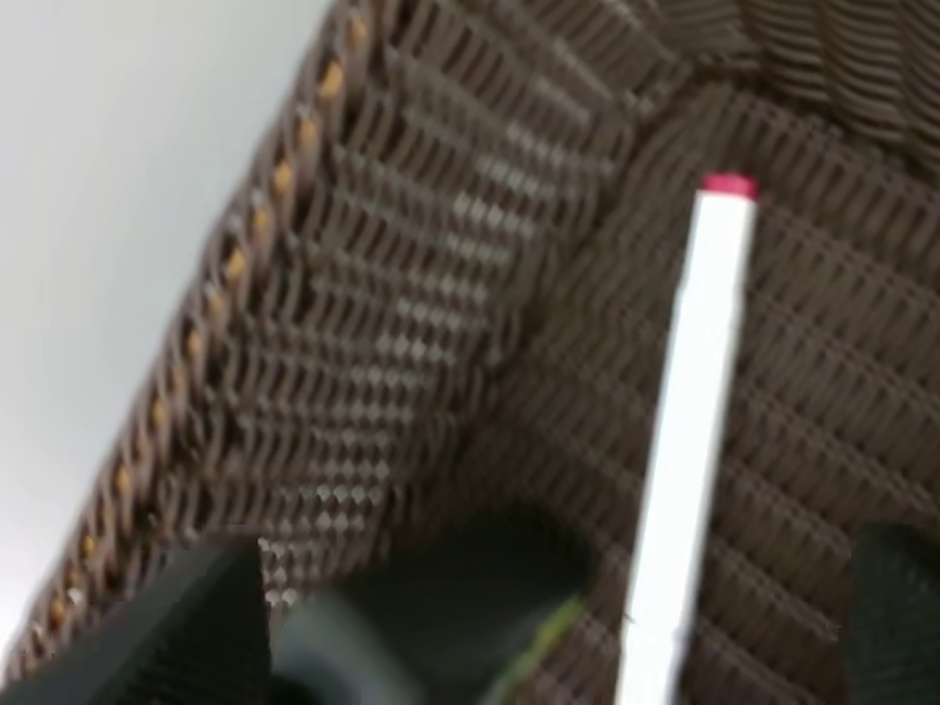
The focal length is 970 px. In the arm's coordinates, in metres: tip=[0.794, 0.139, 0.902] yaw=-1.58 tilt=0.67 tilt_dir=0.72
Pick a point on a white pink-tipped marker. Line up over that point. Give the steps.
White pink-tipped marker: at (689, 431)
Where the gripper would land: (799, 476)
Error right in the image: about -0.023 m
Error up in the image: about 0.012 m
Image right, in the arm's axes = (cos(yaw), sin(yaw)) = (cos(-1.58), sin(-1.58)) = (-0.009, -1.000)
Image up, in the arm's axes = (-sin(yaw), cos(yaw)) = (1.000, -0.009)
Move = error right * image right + error up * image up = -0.023 * (-0.009, -1.000) + 0.012 * (1.000, -0.009) = (0.012, 0.023) m
New position = tip + move = (0.794, 0.139) + (0.012, 0.023) = (0.806, 0.162) m
Distance to move = sqrt(0.012^2 + 0.023^2) = 0.026 m
Already lined up (within 0.02 m)? 0.026 >= 0.02, so no
